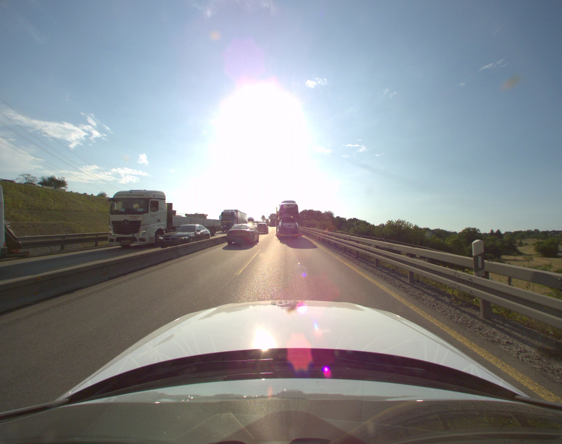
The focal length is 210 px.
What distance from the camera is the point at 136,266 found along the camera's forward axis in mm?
6880

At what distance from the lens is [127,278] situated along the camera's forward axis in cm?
575

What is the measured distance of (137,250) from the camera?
12200 millimetres

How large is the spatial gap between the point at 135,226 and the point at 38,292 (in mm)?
9874

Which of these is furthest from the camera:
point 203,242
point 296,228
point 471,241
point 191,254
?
point 296,228

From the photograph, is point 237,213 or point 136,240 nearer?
point 136,240

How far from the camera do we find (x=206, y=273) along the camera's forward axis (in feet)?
20.7

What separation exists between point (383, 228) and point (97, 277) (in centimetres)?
6149

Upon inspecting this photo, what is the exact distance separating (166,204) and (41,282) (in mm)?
12131

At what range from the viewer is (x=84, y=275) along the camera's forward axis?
5.14 meters

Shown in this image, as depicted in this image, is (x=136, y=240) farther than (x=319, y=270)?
Yes

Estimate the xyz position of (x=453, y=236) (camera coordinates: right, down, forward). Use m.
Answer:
(38.60, 3.56, 48.10)

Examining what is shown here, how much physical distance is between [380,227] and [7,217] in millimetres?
60778

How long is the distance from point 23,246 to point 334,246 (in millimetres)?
13533

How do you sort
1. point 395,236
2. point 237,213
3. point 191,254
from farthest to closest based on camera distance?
point 395,236 → point 237,213 → point 191,254

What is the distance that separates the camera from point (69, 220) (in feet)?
251

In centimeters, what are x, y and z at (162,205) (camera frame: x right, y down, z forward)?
(-840, -104, 1438)

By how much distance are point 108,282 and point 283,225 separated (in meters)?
14.6

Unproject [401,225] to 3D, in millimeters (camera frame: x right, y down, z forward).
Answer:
(31576, 1352, 56907)

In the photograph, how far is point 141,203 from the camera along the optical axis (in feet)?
48.4

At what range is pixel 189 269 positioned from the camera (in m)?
6.81

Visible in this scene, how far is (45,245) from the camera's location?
1034 centimetres
